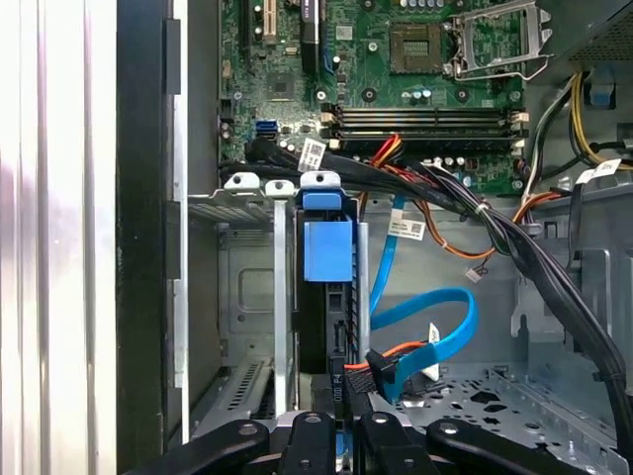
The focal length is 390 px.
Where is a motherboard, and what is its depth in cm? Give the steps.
Location: (346, 74)
Endpoints: (221, 97), (522, 97)
Size in the image = 522 − 221 = 301 px
Physical size ≈ 24.2 cm
Depth = focal length × physical size / size in the image = 390 × 24.2 / 301 = 31.4 cm
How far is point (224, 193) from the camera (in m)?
0.18
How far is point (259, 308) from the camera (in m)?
0.32
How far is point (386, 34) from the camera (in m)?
0.32
